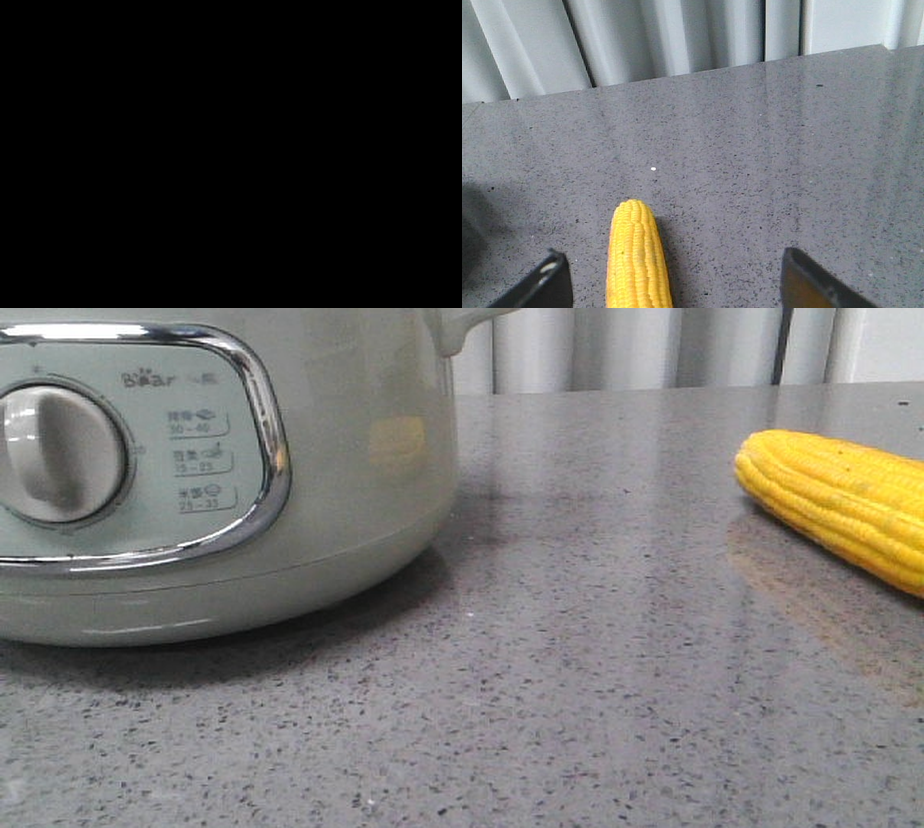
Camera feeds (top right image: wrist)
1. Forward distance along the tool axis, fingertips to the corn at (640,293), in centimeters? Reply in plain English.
The approach-axis offset between the TCP and the corn at (640,293) is 13.1 centimeters.
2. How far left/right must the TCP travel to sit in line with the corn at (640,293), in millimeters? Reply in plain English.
Seen from the wrist camera, the corn at (640,293) is offset from the fingertips by 22 millimeters left.
